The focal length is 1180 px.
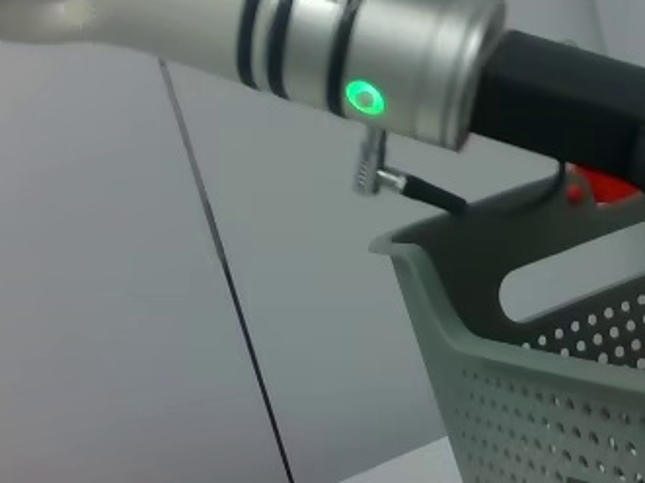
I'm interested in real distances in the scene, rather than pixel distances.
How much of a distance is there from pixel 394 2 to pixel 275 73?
0.185 feet

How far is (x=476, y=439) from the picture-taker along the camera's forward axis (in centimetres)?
45.7

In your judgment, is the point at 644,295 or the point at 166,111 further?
the point at 166,111

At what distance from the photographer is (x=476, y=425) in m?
0.452

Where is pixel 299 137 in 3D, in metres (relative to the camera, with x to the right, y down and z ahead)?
(-0.017, -0.078, 0.876)

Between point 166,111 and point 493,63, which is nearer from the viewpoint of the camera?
point 493,63

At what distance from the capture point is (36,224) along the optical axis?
2.783 ft

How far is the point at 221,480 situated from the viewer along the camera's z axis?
89.5cm

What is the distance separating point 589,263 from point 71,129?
405 mm

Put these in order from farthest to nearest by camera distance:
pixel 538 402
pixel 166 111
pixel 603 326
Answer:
1. pixel 166 111
2. pixel 603 326
3. pixel 538 402

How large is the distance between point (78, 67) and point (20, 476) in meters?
0.295

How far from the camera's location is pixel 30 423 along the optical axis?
33.99 inches

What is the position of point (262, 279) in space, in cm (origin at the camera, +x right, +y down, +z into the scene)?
(-4.5, 2.8, 88.4)

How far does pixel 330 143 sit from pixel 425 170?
78mm

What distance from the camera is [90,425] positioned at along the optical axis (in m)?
0.872

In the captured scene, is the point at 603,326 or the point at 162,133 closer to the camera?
the point at 603,326

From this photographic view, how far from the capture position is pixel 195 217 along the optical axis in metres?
0.869

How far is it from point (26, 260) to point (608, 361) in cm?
44.4

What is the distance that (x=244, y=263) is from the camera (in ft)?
2.887

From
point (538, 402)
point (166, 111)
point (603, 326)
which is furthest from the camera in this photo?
point (166, 111)

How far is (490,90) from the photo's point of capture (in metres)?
0.449

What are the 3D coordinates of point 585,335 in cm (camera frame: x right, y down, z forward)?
(12.9, 4.7, 57.6)

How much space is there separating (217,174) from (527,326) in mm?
361
